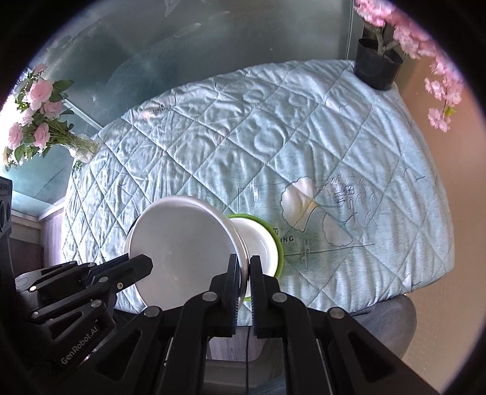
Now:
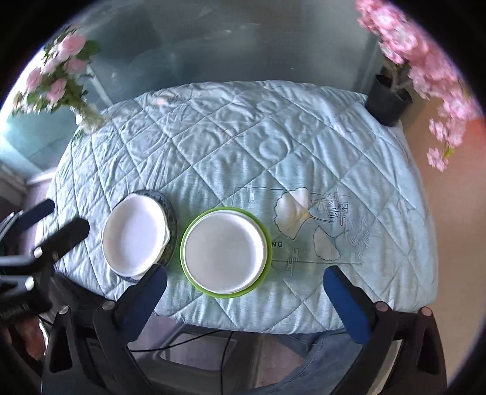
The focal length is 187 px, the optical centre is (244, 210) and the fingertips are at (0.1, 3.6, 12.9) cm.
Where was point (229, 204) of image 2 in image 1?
[236, 207]
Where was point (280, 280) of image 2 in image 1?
[296, 273]
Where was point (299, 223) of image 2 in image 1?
[307, 214]
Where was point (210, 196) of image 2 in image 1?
[216, 203]
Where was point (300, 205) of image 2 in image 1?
[305, 196]
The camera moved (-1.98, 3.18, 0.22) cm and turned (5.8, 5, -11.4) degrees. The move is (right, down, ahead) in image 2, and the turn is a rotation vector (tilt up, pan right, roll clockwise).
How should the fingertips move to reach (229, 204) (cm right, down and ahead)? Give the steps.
Match in image 1: (236, 207)
Lens distortion: small
Corrected for the turn = (236, 207) rotated by (-5.8, -5, 11.4) degrees = (218, 223)
Shift in y = 223 - 204 = 19 px
Pixels from centre = 223 - 210 = 13 px
Depth = (focal length × move down - pixels from centre × move ahead) / shift = (187 × 3.18 - 13 × 0.22) / 19 = (594.66 - 2.86) / 19 = 591.8 / 19 = 31.1 cm
Right of the camera = (x - centre x) × depth / focal length = (229 - 244) × 31.1 / 187 = -2.5 cm
Down from the camera = (y - centre y) × depth / focal length = (204 - 210) × 31.1 / 187 = -1.0 cm
Offset = (right, down, depth) - fingertips = (-2.5, -1.0, 31.1) - (0.1, 3.6, 12.9) = (-2.6, -4.6, 18.2) cm
Would the fingertips close on that exact spot? no
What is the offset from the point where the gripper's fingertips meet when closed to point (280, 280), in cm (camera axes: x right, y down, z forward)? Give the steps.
Match in image 1: (296, 273)
Lens distortion: small
Corrected for the turn = (296, 273) rotated by (-5.8, -5, 11.4) degrees = (265, 301)
Shift in y = 301 - 280 = 21 px
Pixels from centre = 301 - 210 = 91 px
Depth = (focal length × move down - pixels from centre × move ahead) / shift = (187 × 3.18 - 91 × 0.22) / 21 = (594.66 - 20.02) / 21 = 574.64 / 21 = 27.4 cm
Right of the camera ≈ 5.6 cm
Down from the camera ≈ 10.9 cm
Offset = (right, down, depth) - fingertips = (5.6, 10.9, 27.4) - (0.1, 3.6, 12.9) = (5.5, 7.3, 14.5) cm
Would the fingertips close on that exact spot? no
